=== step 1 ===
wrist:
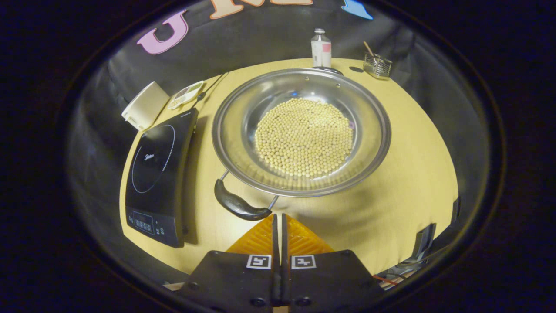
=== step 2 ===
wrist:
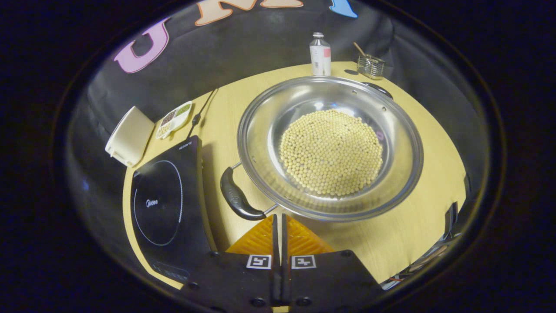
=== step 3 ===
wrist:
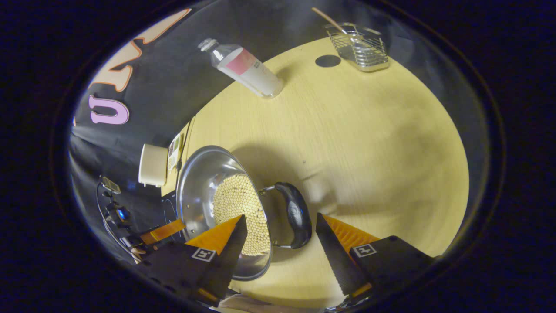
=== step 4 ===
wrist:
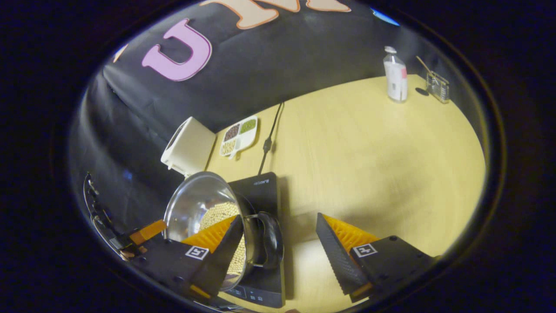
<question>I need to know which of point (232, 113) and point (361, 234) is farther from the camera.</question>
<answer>point (232, 113)</answer>
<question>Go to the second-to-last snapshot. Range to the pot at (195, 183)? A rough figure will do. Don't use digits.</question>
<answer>twenty-seven centimetres</answer>
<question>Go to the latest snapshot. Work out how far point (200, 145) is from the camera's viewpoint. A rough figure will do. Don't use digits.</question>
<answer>forty-six centimetres</answer>
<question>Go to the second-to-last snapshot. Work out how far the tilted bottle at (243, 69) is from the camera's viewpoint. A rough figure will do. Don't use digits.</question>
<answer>eighteen centimetres</answer>
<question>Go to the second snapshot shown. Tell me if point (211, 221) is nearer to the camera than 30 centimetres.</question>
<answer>yep</answer>
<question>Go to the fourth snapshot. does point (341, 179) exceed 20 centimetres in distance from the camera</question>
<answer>yep</answer>
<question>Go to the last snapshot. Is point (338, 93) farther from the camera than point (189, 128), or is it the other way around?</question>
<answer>point (189, 128)</answer>
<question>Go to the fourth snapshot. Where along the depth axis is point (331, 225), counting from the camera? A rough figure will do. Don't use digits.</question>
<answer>eleven centimetres</answer>
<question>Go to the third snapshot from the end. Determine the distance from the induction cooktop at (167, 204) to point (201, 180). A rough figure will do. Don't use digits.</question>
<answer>nine centimetres</answer>
